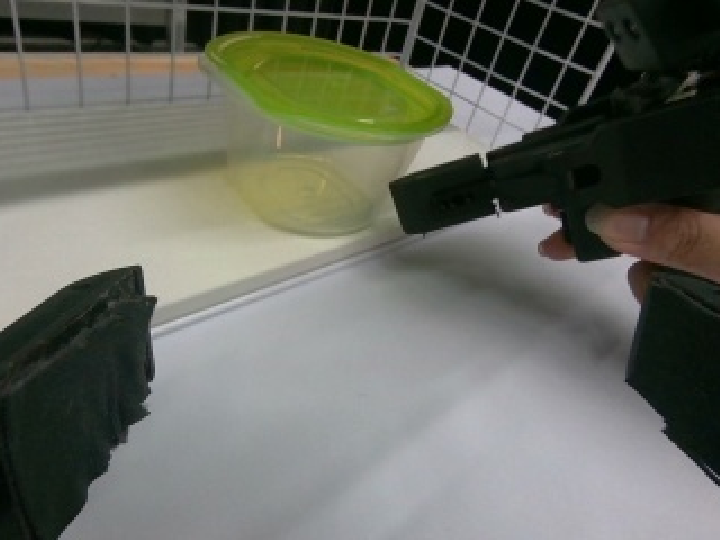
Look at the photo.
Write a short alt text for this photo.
Lidded plastic container beside a hand-held black device

Looking at this photo, what's the depth of the tub at pixel 322,124 in centimeters?
Approximately 18.3cm

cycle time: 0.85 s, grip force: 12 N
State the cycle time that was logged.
The logged cycle time is 0.85 s.

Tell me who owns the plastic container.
I can't tell who owns the container from the photo.

please estimate depth for the surface at 147,100
Measure in centimeters.
Approximately 28.7cm

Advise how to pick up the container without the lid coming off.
Grip the body, not the lid.

